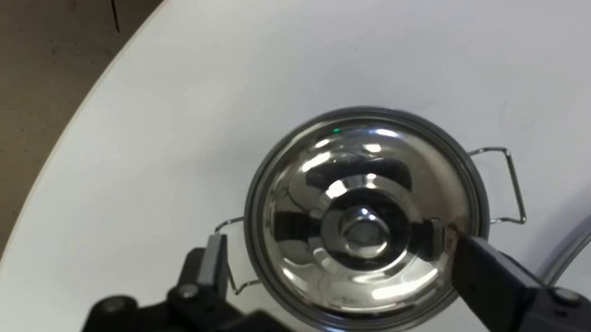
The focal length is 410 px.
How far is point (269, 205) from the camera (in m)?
0.174
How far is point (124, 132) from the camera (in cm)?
22.6
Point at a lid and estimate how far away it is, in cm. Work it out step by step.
Pixel: (367, 193)
Edge pixels: (309, 323), (417, 116)
Size in pixels = sqrt((417 - 309)**2 + (323 - 116)**2) = 233 px
Actual size ~ 9.6 cm
Distance from the camera = focal length * actual size / size in pixels = 410 * 9.6 / 233 = 16.9 cm
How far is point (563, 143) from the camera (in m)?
0.192
